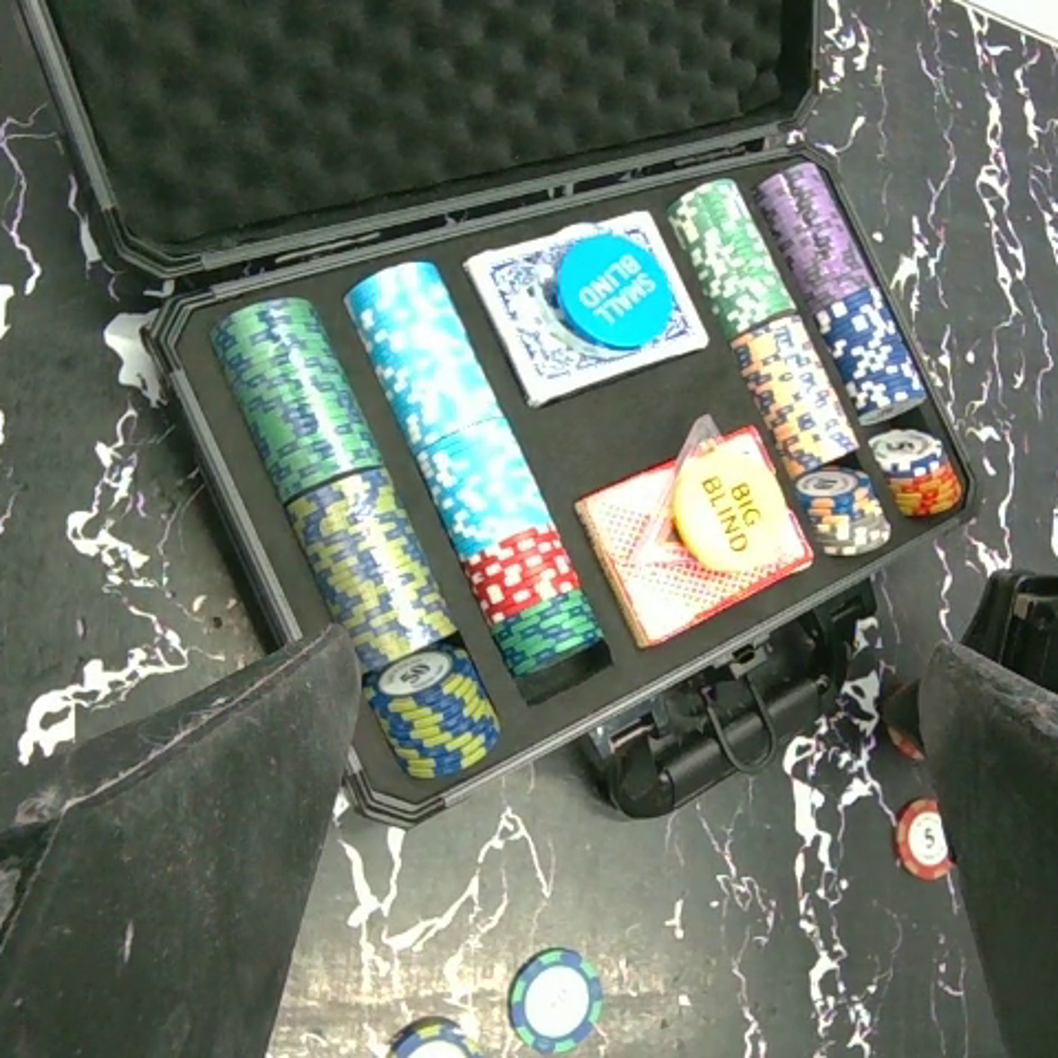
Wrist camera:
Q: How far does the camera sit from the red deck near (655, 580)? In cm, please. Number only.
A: 38.5
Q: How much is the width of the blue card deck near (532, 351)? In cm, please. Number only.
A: 7.9
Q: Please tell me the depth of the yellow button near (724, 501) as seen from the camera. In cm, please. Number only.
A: 38.8
